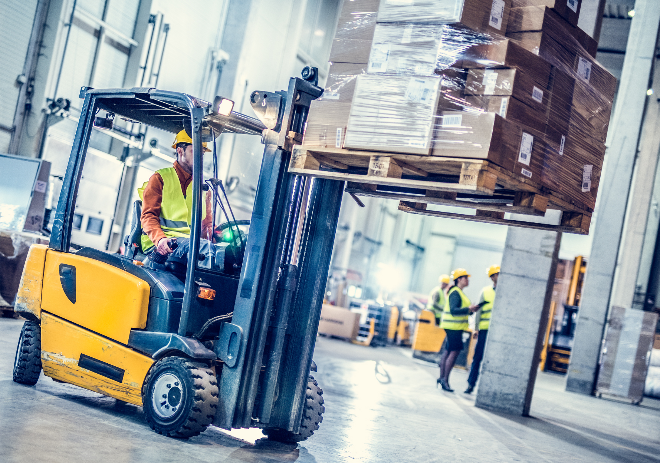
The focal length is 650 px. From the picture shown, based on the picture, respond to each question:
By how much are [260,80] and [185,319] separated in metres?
11.4

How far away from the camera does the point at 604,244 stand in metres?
12.1

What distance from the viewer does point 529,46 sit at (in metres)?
3.33

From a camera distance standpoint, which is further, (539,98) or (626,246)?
(626,246)

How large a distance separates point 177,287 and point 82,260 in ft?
2.19

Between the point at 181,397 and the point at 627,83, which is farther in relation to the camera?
the point at 627,83

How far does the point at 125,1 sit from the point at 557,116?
8.84 m

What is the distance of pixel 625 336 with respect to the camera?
1199cm

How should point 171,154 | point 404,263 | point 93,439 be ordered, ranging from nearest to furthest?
point 93,439 < point 171,154 < point 404,263

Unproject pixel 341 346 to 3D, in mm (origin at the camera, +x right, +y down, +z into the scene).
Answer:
(224, 2232, 12750)

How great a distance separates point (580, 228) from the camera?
12.7ft

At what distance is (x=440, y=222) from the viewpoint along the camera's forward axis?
2848 cm

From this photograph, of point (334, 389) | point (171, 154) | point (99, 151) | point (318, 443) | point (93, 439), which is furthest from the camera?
point (171, 154)

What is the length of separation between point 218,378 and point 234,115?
1.44 metres

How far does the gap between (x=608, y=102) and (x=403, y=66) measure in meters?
1.56

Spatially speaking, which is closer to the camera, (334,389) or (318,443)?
(318,443)

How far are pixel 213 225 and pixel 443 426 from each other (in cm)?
307

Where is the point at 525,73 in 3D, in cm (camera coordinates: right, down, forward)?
(96, -77, 321)

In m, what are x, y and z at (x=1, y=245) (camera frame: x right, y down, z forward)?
(-3.50, 0.15, 6.98)

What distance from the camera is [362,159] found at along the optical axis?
3.43 m

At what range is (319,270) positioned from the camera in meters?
3.82

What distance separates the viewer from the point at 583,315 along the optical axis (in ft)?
39.4

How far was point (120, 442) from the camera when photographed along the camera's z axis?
3178mm
